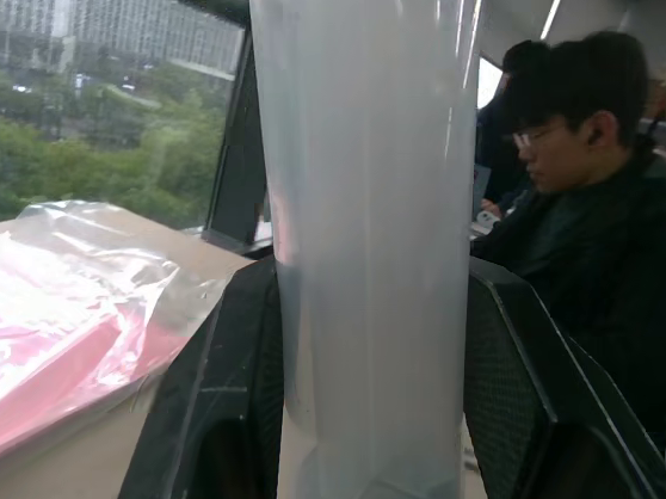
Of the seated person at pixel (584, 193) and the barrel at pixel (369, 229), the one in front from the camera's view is the barrel.
